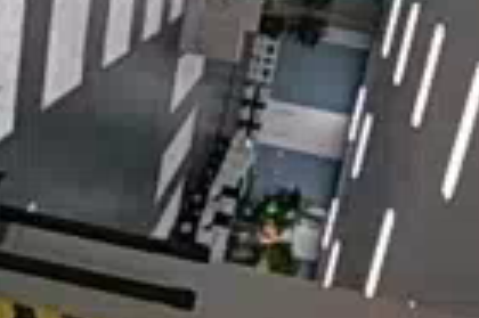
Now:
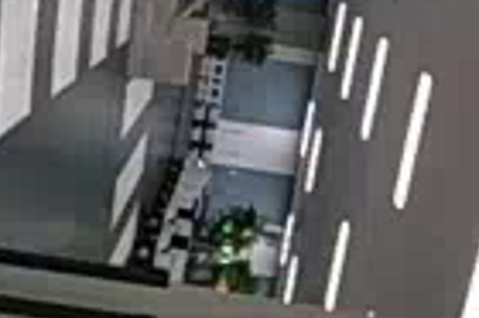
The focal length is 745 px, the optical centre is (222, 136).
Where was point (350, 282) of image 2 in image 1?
[392, 270]
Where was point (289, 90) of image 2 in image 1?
[340, 74]
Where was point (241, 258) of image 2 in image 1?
[283, 239]
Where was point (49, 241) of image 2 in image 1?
[94, 211]
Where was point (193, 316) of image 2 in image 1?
[232, 293]
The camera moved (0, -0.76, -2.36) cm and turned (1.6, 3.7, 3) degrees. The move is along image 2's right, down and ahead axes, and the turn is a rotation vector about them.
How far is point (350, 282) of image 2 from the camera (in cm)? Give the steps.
In image 1: (392, 270)
Lens distortion: small
With the camera's turn undone = (392, 270) rotated by (-1.6, -3.7, -3) degrees = (350, 282)
Shift in x = 350 - 350 = 0 px, too small to triangulate
Depth by eye ≈ 832.2 cm
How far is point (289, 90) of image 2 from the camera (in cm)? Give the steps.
In image 1: (340, 74)
Lens distortion: small
With the camera's turn undone = (340, 74) rotated by (-1.6, -3.7, -3) degrees = (288, 91)
Shift in x = 288 - 289 = -1 px, too small to triangulate
Depth by eye ≈ 1494.7 cm
